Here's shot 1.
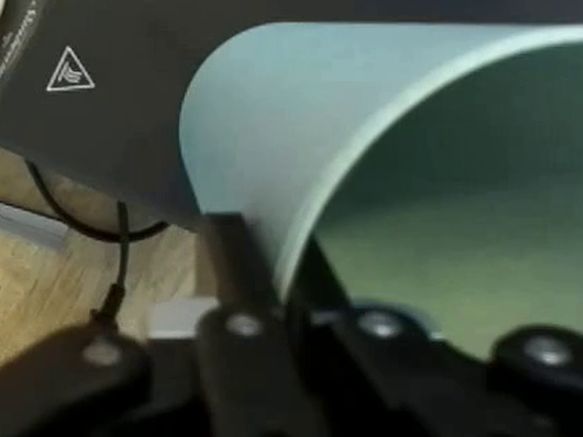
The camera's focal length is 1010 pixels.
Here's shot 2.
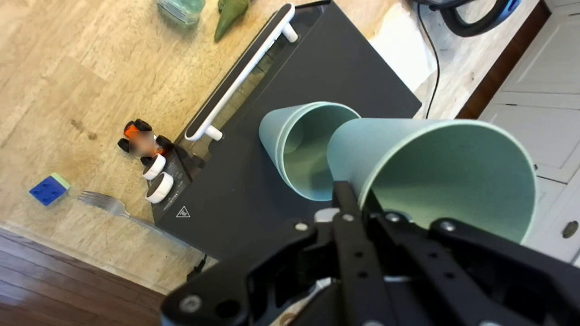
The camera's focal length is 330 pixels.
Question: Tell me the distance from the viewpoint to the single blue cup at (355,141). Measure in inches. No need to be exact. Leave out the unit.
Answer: 8

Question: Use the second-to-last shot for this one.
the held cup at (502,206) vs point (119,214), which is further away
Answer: point (119,214)

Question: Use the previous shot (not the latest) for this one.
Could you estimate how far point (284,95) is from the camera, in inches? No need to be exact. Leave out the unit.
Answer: 8

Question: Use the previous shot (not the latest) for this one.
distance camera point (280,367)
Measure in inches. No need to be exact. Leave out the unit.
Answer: 5

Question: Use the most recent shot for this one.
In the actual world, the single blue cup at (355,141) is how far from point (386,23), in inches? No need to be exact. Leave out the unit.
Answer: 22

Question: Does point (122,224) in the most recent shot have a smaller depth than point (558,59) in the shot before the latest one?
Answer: No.

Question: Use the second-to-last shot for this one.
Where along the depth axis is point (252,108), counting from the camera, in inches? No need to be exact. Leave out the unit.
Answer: 8

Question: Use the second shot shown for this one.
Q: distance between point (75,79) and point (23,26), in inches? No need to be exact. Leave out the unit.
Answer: 4

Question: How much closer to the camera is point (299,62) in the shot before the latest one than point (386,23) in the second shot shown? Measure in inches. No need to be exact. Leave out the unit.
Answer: 18

